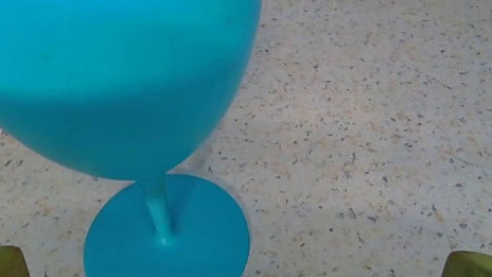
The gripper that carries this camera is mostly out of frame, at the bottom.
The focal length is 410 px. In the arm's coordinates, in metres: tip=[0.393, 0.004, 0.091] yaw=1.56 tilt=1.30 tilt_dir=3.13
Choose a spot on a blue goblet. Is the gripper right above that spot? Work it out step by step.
Blue goblet: pixel (165, 247)
Spot straight below the gripper: below the image
Gap right in the image ≈ -0.031 m
Gap up in the image ≈ 0.051 m
Image right, in the arm's axes = (cos(yaw), sin(yaw)) = (cos(1.56), sin(1.56)) = (0.011, 1.000)
Image up, in the arm's axes = (-sin(yaw), cos(yaw)) = (-1.000, 0.011)
Move = gap right * image right + gap up * image up = -0.031 * (0.011, 1.000) + 0.051 * (-1.000, 0.011) = (-0.051, -0.030) m
New position = tip + move = (0.393, 0.004) + (-0.051, -0.030) = (0.342, -0.026) m
Length of the move = sqrt((-0.051)^2 + (-0.030)^2) = 0.059 m
Lined up (within 0.02 m)? 0.059 >= 0.02, so no
